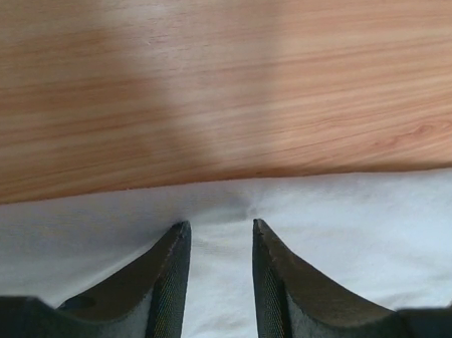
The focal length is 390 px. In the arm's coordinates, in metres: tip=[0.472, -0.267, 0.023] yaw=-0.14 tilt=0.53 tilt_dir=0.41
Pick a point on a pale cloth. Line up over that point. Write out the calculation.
Pale cloth: pixel (347, 223)
Where the gripper would land: (211, 218)
Offset right in the image ~ 0.074 m
Offset up in the image ~ -0.028 m
Image right, in the arm's axes = (cos(yaw), sin(yaw)) = (cos(-0.14), sin(-0.14)) = (0.990, -0.140)
Image up, in the arm's axes = (-sin(yaw), cos(yaw)) = (0.140, 0.990)
Move = offset right * image right + offset up * image up = 0.074 * (0.990, -0.140) + (-0.028) * (0.140, 0.990) = (0.069, -0.038) m
New position = tip + move = (0.472, -0.267) + (0.069, -0.038) = (0.541, -0.305) m
Distance to move = sqrt(0.069**2 + (-0.038)**2) = 0.079 m
Lined up before moving (within 0.02 m)? 0.079 >= 0.02, so no
